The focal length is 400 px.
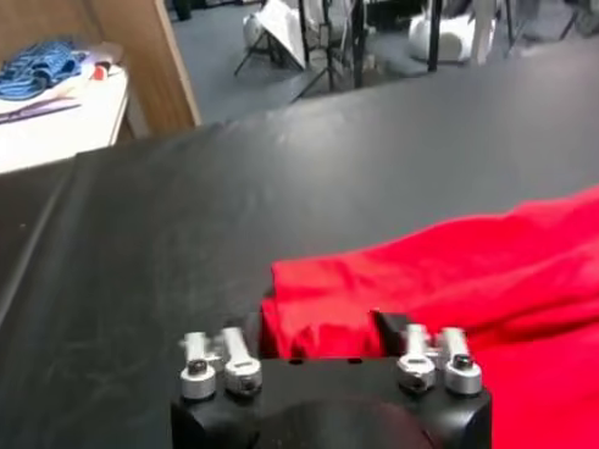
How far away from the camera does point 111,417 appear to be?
0.269 meters

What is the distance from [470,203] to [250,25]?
12.462 ft

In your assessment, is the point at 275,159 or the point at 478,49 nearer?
the point at 275,159

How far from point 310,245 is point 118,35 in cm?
102.7

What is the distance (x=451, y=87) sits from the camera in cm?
60.5

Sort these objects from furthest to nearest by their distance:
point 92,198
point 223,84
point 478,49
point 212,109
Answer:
point 223,84
point 212,109
point 478,49
point 92,198

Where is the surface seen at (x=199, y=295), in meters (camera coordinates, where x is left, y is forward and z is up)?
(0.086, 0.346, -0.061)

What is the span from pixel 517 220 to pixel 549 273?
0.219 feet

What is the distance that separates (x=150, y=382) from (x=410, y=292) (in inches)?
7.84

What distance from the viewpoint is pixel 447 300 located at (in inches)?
10.90

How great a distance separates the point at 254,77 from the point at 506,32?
195.8cm

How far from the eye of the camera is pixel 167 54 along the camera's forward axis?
0.945 metres

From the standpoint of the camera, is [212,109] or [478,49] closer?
[478,49]

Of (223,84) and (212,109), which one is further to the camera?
(223,84)

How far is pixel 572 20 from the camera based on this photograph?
2.218 metres

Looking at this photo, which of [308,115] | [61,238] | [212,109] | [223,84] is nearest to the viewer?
[61,238]

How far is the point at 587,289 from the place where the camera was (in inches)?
10.33

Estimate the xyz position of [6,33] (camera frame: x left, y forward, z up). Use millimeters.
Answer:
(829, 1130, 539)

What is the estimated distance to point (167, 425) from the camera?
0.853ft

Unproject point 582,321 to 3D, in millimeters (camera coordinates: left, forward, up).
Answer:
(-183, 255, -63)

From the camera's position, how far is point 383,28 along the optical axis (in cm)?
364.7

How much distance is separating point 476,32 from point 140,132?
4.773ft

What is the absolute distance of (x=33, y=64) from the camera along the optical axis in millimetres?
790
